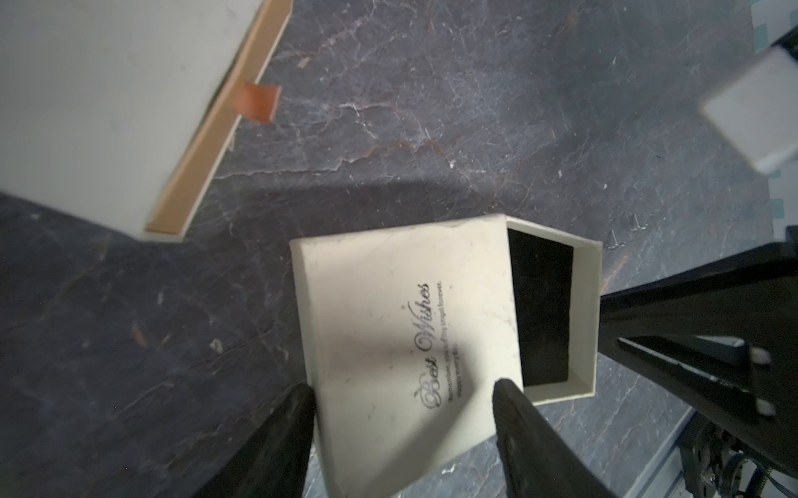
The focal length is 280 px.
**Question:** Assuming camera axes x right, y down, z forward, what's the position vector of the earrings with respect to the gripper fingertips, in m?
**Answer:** (0.162, -0.050, 0.117)

